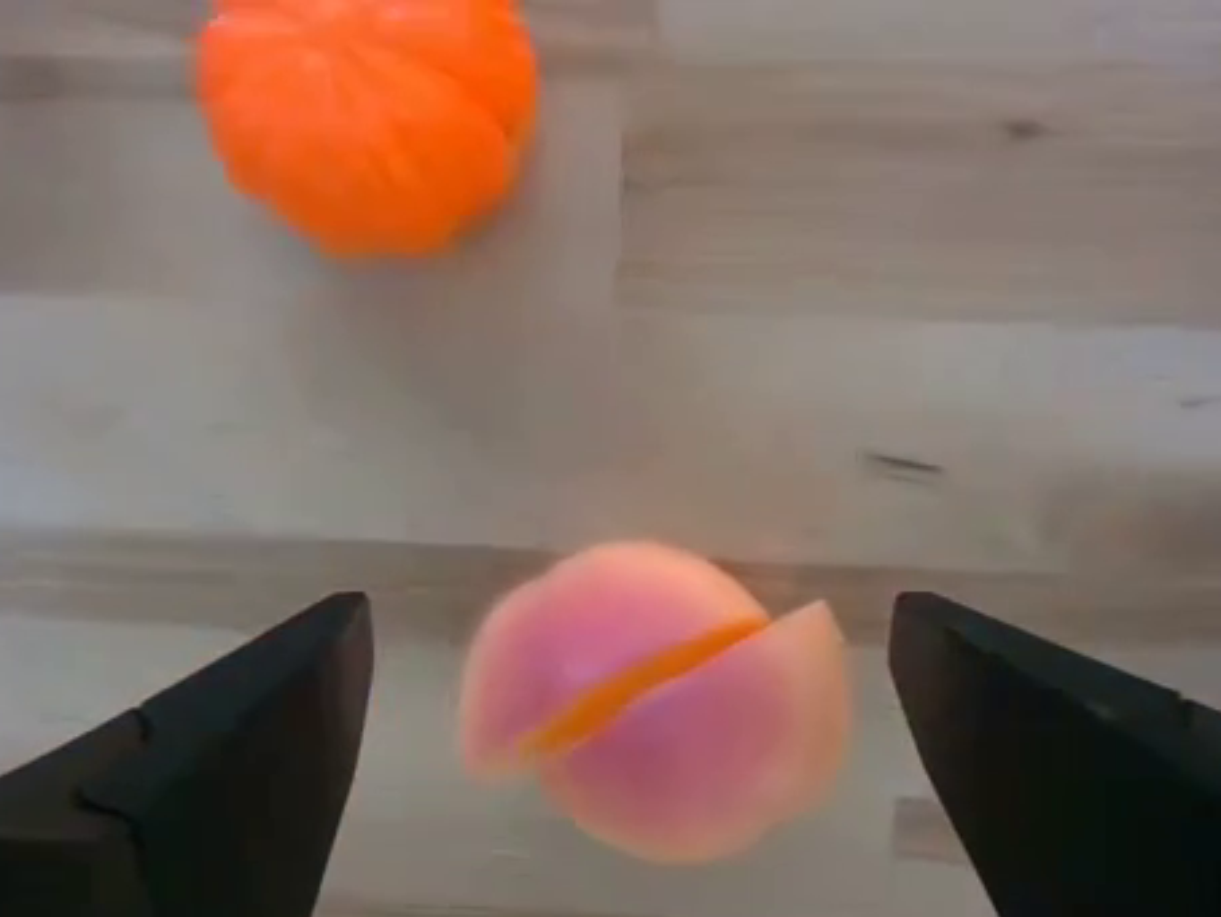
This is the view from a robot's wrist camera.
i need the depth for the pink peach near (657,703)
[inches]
5.8 inches

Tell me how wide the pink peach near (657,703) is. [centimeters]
7.1 centimeters

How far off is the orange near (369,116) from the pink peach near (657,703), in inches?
4.0 inches

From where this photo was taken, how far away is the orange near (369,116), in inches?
4.8 inches

